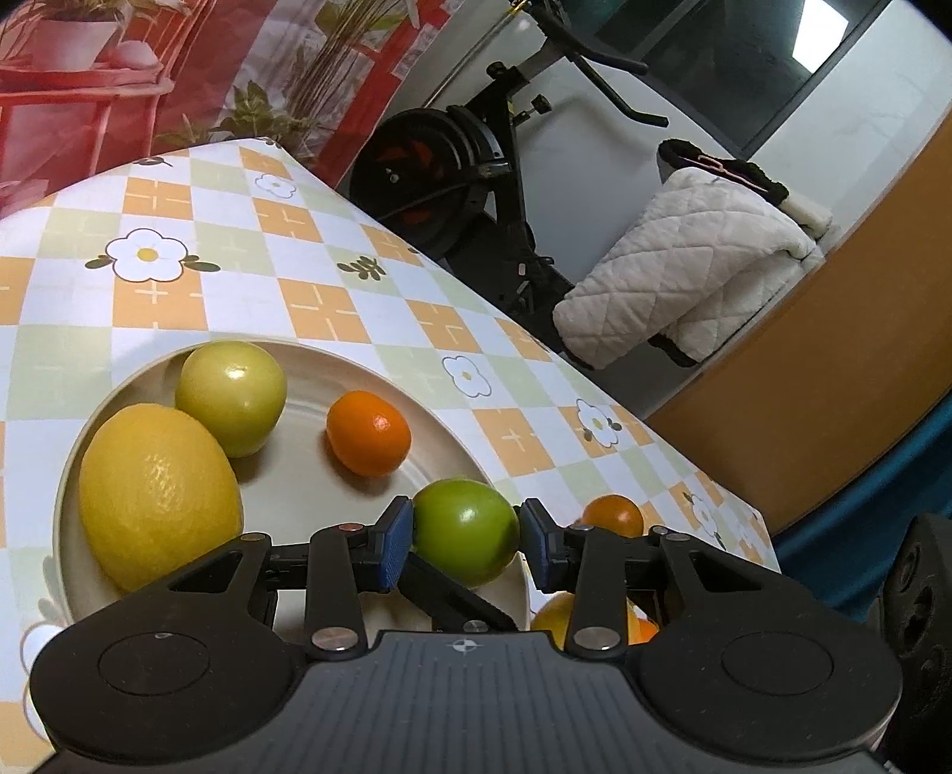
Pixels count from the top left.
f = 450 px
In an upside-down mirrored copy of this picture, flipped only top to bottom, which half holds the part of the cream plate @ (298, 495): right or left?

Left.

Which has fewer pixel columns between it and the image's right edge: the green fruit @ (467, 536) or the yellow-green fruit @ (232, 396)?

The green fruit.

